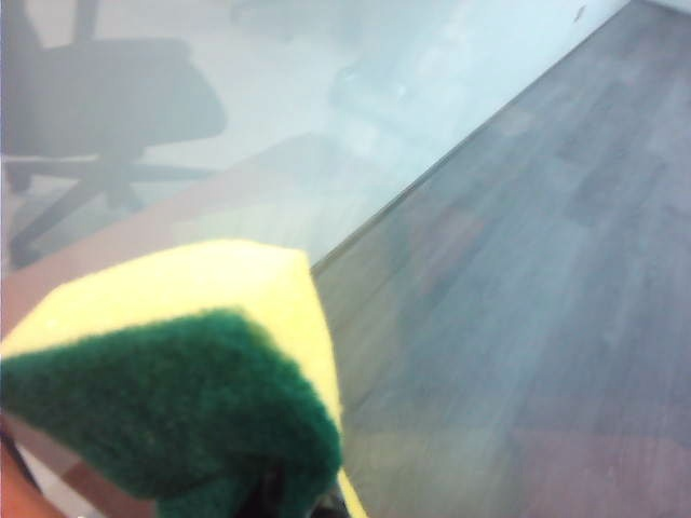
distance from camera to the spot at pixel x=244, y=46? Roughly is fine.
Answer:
0.65 meters
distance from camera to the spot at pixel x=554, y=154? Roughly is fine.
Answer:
2.43 meters
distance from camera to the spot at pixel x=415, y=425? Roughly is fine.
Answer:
1.19 meters
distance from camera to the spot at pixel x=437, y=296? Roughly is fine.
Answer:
1.54 meters
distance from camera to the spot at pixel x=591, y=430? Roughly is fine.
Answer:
1.27 meters
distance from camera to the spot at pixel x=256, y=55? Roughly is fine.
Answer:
0.68 meters
